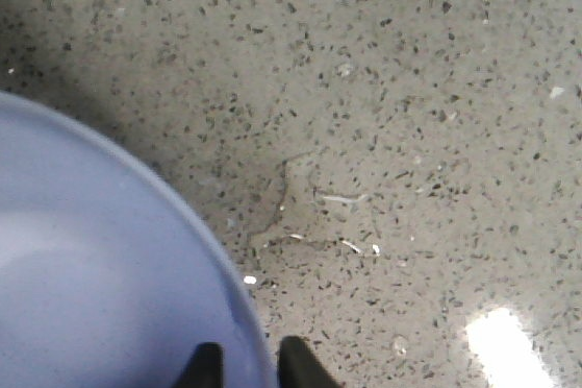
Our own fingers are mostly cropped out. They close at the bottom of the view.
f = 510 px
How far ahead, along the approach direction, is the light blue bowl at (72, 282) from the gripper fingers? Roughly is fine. Something like 0.05m.
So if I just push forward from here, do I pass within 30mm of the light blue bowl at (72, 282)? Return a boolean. false
